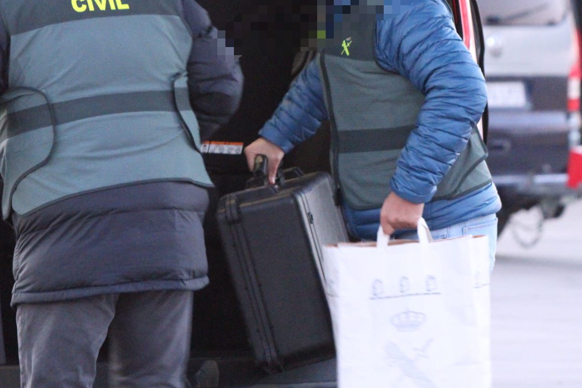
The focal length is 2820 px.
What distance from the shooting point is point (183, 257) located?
603 cm

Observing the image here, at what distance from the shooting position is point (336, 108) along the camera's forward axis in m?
6.77

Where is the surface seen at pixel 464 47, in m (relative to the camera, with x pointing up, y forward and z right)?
(0.34, 6.51, 0.40)

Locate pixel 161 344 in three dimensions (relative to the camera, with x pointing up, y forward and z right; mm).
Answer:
(-328, 6139, -282)

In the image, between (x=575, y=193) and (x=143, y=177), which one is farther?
(x=575, y=193)

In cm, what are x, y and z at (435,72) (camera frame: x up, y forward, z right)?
(28, 642, 33)

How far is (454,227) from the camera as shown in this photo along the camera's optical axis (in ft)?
22.1

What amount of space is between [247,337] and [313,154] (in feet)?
4.96

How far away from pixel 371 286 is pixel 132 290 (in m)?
0.66

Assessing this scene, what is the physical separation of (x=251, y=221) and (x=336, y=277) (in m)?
0.53

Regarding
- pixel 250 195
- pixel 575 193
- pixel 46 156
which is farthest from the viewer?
pixel 575 193

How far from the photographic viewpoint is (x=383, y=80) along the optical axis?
262 inches

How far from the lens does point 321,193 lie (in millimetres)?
7018

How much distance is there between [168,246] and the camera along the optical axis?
5.98 metres

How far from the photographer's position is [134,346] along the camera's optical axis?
20.2 feet

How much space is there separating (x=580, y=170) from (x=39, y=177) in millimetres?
13911

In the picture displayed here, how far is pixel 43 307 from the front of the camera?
19.5ft

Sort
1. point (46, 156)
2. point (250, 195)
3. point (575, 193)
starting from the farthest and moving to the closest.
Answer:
point (575, 193) > point (250, 195) > point (46, 156)

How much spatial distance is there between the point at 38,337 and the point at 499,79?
13791mm

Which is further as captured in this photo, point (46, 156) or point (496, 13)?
point (496, 13)

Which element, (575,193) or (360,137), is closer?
(360,137)

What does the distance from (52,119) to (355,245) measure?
83 centimetres

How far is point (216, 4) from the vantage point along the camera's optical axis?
8.39 metres
